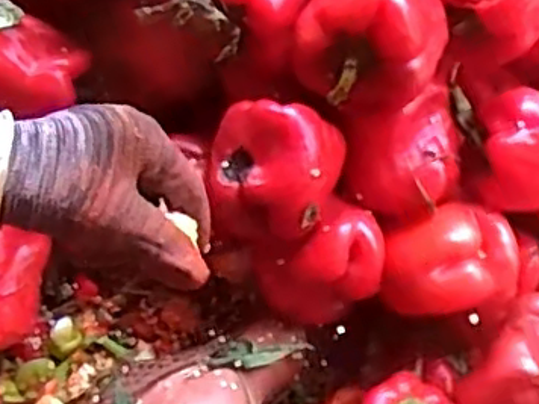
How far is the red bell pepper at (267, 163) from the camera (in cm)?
57.4
